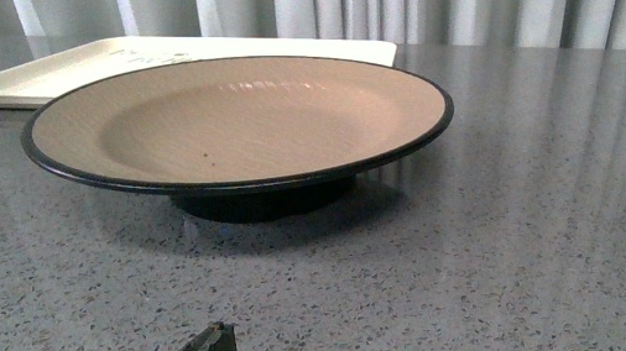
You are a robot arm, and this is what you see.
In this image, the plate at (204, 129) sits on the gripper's left.
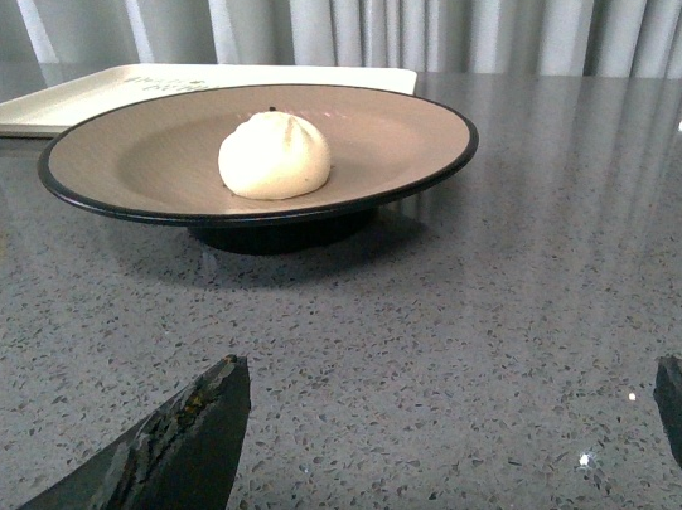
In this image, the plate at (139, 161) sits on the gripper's left.
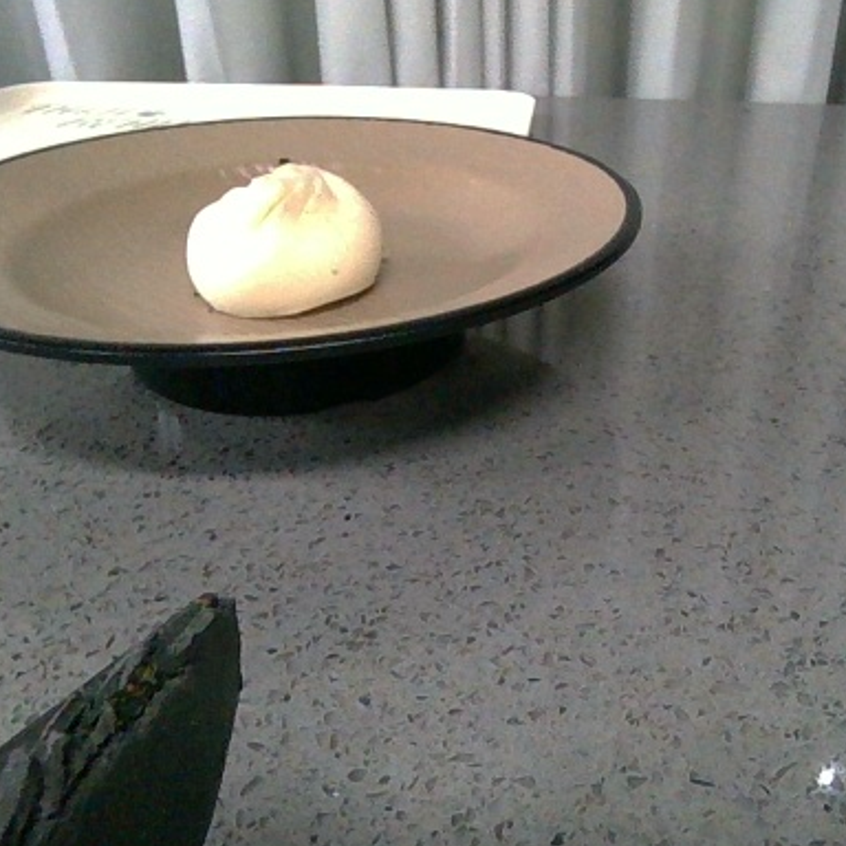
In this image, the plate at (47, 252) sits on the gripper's left.
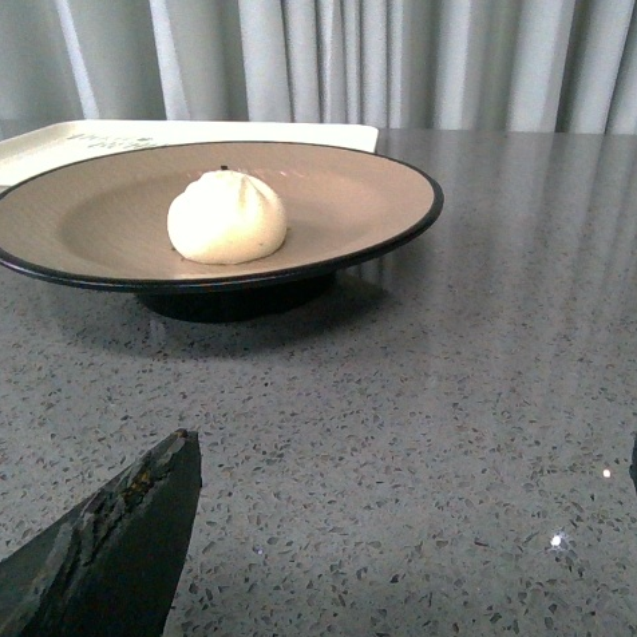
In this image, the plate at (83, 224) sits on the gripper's left.
